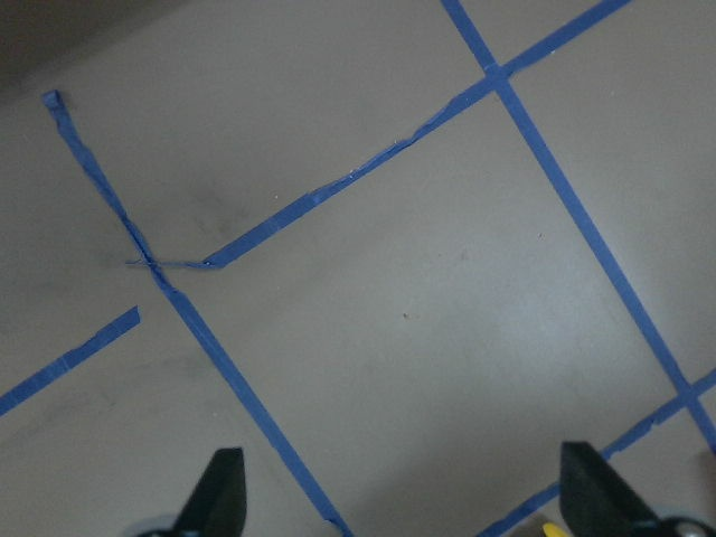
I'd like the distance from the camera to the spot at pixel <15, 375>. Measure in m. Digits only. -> 0.308
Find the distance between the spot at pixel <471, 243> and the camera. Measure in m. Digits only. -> 0.325
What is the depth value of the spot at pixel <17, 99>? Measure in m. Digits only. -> 0.298
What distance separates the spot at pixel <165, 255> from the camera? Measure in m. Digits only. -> 0.311
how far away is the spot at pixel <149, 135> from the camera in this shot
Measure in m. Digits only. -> 0.306
